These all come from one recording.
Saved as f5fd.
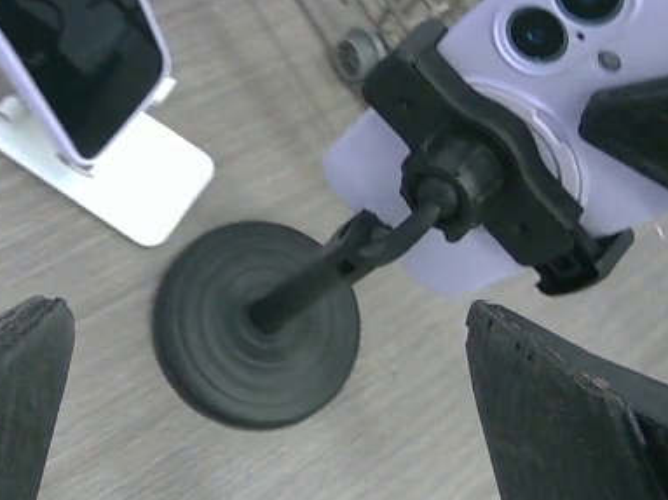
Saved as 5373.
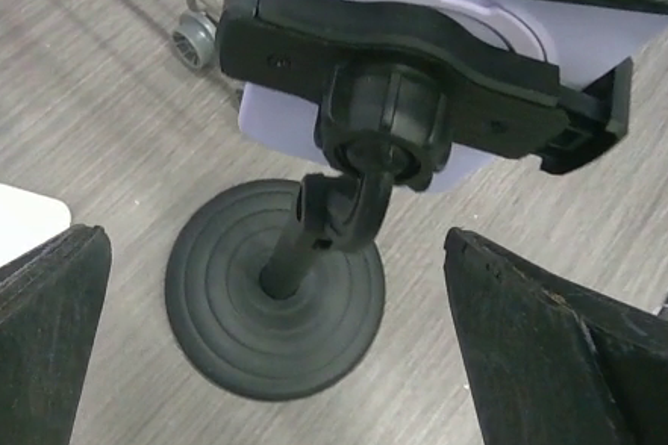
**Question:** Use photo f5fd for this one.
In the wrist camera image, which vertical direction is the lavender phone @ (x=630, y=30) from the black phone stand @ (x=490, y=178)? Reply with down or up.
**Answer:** up

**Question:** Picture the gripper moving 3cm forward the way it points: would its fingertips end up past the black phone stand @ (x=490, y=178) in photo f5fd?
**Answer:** no

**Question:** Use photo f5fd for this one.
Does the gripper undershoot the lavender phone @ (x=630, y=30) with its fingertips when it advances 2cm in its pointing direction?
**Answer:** yes

